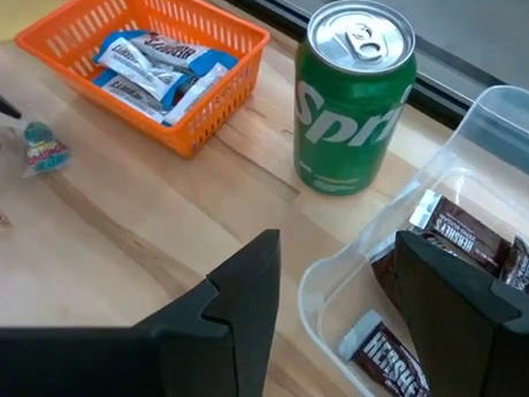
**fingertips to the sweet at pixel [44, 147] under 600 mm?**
Yes.

